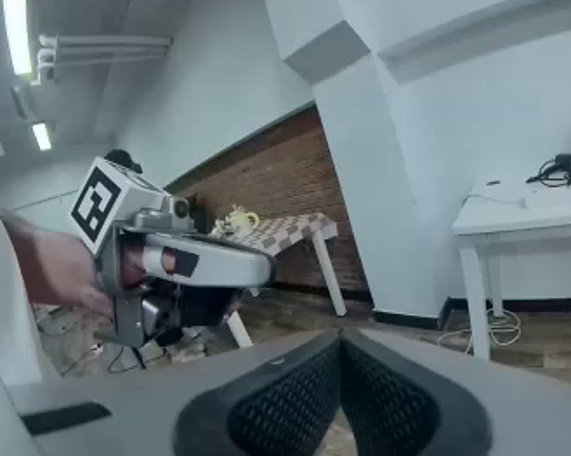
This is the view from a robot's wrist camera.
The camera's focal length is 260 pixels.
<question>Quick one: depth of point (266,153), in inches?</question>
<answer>82.6 inches</answer>
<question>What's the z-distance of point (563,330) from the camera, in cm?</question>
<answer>79.3 centimeters</answer>
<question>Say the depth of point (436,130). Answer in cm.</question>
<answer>110.1 centimeters</answer>
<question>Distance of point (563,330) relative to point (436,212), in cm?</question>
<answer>91.2 centimeters</answer>
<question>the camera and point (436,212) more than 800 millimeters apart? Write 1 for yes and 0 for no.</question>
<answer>1</answer>
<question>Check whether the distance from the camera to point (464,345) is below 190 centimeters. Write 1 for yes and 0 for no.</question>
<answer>1</answer>
